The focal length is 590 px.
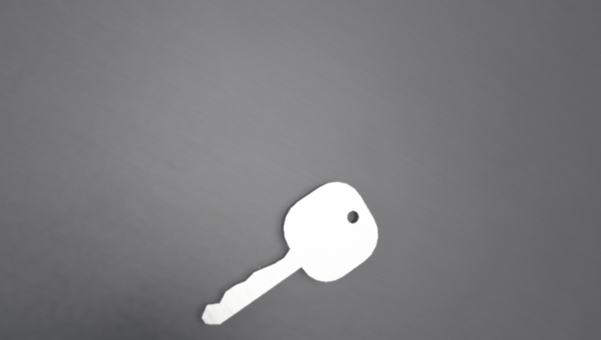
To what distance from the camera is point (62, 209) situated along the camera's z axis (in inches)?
6.06

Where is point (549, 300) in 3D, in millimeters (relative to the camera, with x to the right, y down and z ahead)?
(82, 43, 198)

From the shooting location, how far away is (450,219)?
18.7 cm

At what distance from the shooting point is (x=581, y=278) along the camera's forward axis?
0.202 m

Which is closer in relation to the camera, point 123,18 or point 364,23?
point 123,18

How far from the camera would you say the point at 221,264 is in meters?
0.166

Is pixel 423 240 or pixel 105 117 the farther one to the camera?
pixel 423 240

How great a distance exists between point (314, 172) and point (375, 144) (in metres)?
0.021

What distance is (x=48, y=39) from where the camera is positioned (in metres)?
0.152

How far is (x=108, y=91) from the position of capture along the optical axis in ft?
0.515

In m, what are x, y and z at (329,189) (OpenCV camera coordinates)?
(0.008, 0.006, 0.171)

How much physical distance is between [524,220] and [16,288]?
6.03 inches

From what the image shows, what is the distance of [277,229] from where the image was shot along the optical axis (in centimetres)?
17.1

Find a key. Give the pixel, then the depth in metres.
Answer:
(308, 246), 0.170 metres

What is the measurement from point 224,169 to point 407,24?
0.071 metres

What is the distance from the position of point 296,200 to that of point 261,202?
0.010m

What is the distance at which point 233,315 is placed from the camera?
168mm
